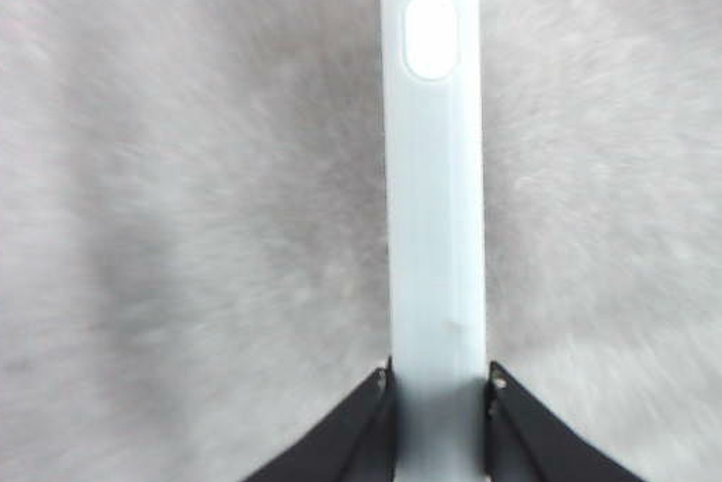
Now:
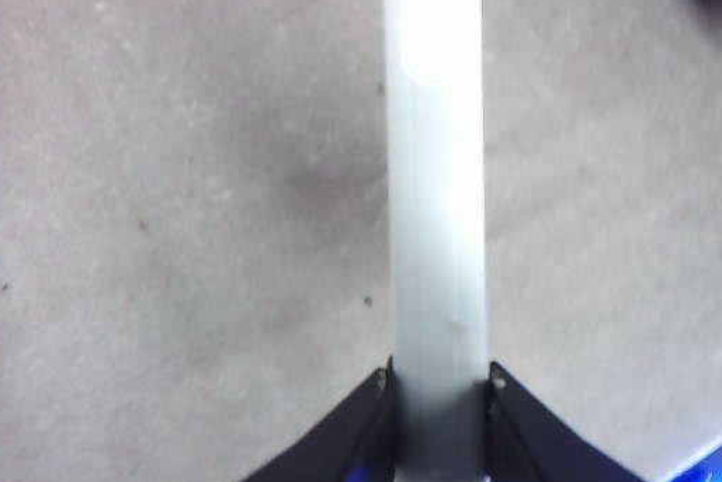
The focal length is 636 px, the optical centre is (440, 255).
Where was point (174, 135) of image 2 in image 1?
[93, 223]
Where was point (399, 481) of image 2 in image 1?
moved
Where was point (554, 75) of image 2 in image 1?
[695, 222]
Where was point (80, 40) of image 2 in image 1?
out of view
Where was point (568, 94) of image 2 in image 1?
[711, 259]
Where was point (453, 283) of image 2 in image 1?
moved
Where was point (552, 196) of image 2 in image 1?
[660, 422]
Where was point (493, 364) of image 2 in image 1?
on the gripper
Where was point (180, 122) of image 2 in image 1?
[106, 203]
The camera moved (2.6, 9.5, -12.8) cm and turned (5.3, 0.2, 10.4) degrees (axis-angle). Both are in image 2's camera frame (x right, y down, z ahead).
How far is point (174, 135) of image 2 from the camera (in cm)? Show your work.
In image 1: (93, 223)
Lens distortion: small
With the camera's turn undone = (93, 223) rotated by (-5.3, -0.2, -10.4) degrees = (94, 345)
Disparity in y = 345 - 135 = 210 px
Pixels from centre = 345 - 255 = 90 px
Depth = (focal length * move down - pixels from centre * move ahead) / disparity = (636 * 9.5 - 90 * (-12.8)) / 210 = (6042 - (-1152)) / 210 = 7194 / 210 = 34.3 cm
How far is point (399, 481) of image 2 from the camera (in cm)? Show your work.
In image 1: it moved, so can't triangulate
Depth by eye ~ 11.9 cm
